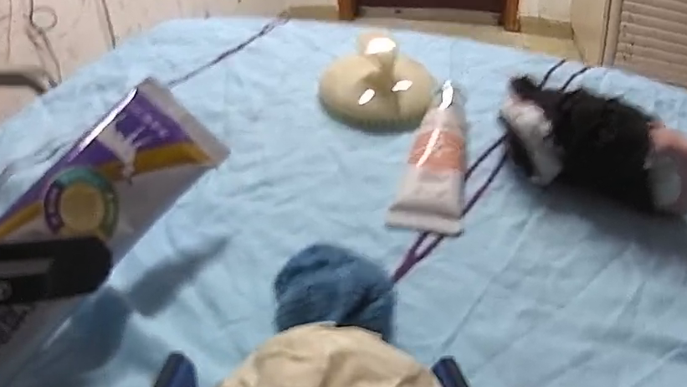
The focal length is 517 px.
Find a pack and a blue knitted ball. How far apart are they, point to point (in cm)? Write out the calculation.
Pack: at (127, 163), depth ≈ 16.1 cm
Blue knitted ball: at (328, 289), depth ≈ 13.0 cm
Gap in the image plane ≈ 7.5 cm
Depth gap = 16.1 - 13.0 = 3.1 cm
Total distance = sqrt(gap in the image plane^2 + depth gap^2) = sqrt(7.5^2 + 3.1^2) = 8.1 cm
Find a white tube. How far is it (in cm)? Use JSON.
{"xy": [437, 171], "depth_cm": 19.6}
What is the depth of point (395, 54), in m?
0.237
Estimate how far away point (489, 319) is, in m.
0.153
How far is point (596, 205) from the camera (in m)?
0.185
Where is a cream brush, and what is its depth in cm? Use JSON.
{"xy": [374, 92], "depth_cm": 24.1}
